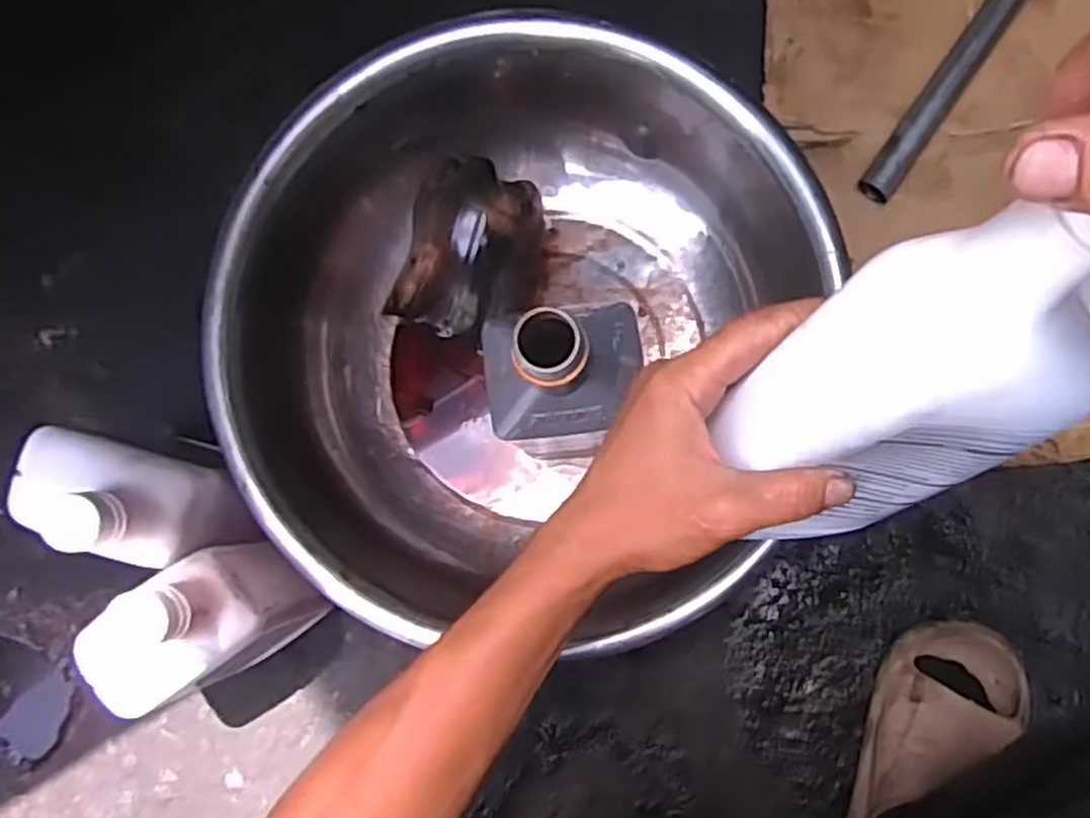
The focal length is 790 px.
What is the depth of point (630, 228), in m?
0.49
